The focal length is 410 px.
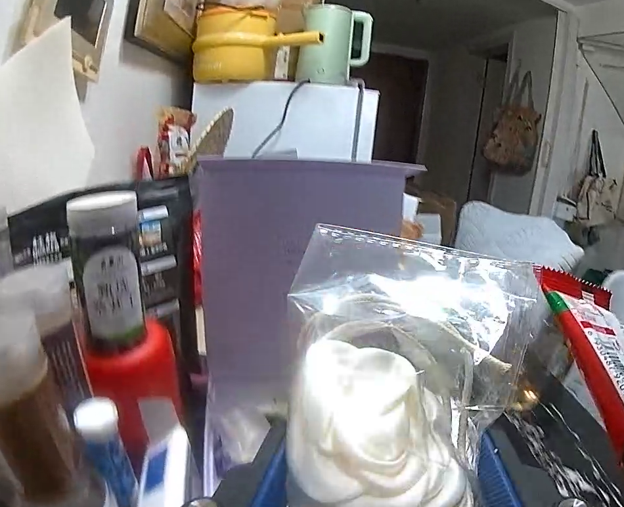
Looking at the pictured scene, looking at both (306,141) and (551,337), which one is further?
(306,141)

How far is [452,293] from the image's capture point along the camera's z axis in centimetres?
12.5

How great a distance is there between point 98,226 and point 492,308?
25.9 cm

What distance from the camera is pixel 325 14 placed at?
0.996 metres

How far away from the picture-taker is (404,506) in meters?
0.076

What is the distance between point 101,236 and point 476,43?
131.11 inches

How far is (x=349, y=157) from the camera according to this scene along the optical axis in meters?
1.108

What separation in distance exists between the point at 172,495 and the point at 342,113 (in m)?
1.016

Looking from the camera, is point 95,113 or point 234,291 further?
point 95,113

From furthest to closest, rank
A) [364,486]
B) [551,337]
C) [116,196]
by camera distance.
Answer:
[551,337] > [116,196] > [364,486]

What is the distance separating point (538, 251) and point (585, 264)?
1623 mm

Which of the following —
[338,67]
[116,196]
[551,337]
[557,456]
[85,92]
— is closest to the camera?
[116,196]

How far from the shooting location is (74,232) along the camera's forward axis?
0.260m

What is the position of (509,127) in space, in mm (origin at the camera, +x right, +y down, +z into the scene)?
(1134, -807, 2136)

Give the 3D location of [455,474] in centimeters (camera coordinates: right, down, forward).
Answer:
(3.4, 5.3, 8.2)

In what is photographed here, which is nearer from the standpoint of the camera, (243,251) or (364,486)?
(364,486)

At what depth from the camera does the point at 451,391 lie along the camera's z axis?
101mm

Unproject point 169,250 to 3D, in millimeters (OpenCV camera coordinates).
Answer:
(-154, -8, 416)

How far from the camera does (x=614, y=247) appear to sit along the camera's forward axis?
76.46 inches

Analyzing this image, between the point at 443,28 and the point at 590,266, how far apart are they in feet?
6.954

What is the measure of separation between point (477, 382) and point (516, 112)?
2462 mm

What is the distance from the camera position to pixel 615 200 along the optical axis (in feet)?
6.124

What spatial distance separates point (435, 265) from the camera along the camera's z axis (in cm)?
13.5
